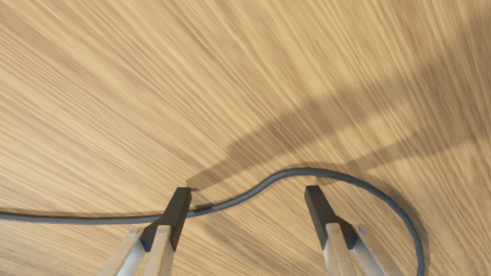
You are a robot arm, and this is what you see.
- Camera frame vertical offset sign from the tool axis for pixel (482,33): up
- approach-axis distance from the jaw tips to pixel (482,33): 0.7 cm
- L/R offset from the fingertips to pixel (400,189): right by 11.4 cm
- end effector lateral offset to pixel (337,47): right by 4.4 cm
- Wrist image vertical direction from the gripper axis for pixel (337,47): up
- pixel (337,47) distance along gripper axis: 0.6 cm
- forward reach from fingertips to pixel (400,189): 0.8 cm
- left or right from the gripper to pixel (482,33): right
